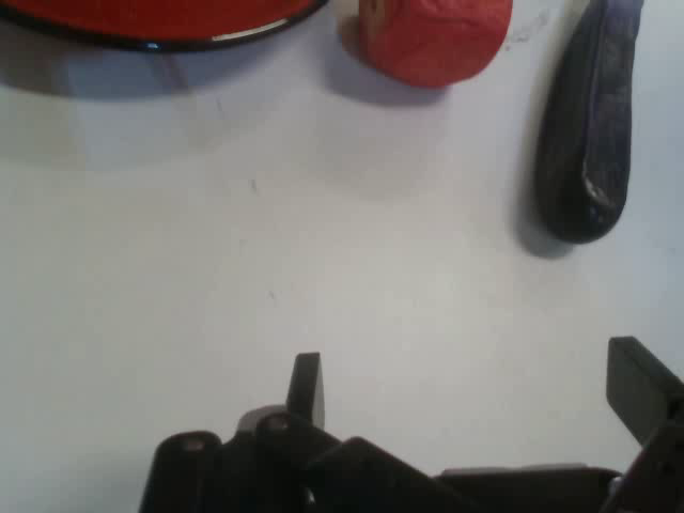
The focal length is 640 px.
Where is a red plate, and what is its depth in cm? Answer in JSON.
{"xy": [161, 20], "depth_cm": 25.7}
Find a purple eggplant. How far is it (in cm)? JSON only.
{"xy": [586, 138], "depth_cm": 32.2}
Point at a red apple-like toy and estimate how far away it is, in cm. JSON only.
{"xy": [434, 37], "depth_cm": 29.1}
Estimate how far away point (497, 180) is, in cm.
34.1
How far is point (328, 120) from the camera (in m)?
0.31
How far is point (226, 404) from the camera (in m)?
0.26
